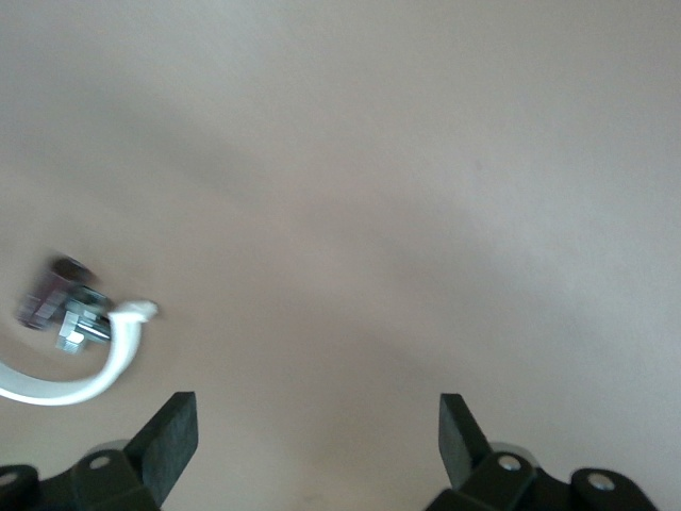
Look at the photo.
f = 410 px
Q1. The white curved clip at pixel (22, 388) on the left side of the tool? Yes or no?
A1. yes

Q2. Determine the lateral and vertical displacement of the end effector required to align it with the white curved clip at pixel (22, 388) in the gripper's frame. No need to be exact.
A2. 29 cm left, 7 cm down

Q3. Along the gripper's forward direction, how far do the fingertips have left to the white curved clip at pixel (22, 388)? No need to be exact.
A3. roughly 21 cm

